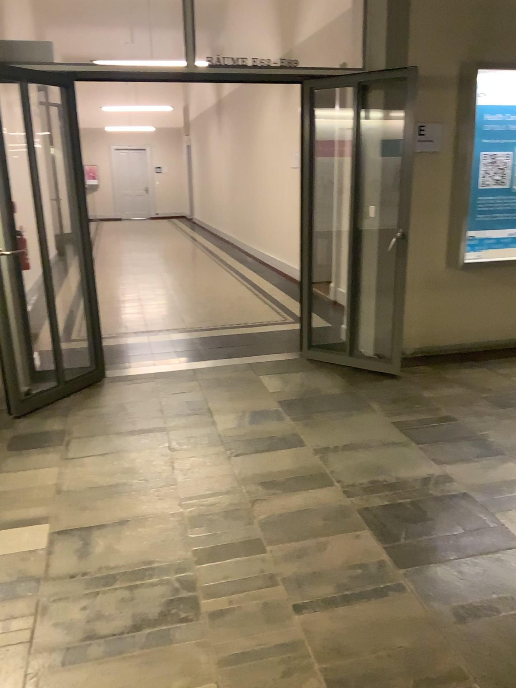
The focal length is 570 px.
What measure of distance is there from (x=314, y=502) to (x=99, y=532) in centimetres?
97

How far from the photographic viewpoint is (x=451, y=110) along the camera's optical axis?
4.31m

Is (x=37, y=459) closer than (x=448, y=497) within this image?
No

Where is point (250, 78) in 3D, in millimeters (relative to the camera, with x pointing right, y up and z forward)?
(-51, 1895, 4199)

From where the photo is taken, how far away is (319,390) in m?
4.00

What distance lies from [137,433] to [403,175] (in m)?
2.75

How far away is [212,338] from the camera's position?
496 cm

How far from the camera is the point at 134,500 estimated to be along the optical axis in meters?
2.71

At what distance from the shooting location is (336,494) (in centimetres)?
273

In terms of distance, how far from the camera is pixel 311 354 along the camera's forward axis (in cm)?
461

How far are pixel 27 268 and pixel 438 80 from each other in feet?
10.8

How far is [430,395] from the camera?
3.91 metres

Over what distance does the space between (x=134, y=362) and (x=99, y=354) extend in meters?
0.31

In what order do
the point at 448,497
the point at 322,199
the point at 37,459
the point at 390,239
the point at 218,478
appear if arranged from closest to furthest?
1. the point at 448,497
2. the point at 218,478
3. the point at 37,459
4. the point at 390,239
5. the point at 322,199

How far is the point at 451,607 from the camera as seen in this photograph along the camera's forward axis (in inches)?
79.4

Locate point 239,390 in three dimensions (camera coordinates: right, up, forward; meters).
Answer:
(-0.12, -0.37, 3.98)

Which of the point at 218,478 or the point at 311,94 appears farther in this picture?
the point at 311,94

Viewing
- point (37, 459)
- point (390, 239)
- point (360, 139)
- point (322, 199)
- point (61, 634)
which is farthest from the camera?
point (322, 199)

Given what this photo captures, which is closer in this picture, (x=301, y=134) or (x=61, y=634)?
(x=61, y=634)

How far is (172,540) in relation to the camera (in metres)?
2.42

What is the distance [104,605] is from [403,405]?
231 centimetres

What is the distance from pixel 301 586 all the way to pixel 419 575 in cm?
46

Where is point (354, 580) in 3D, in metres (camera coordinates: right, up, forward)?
(0.37, -0.92, 2.15)
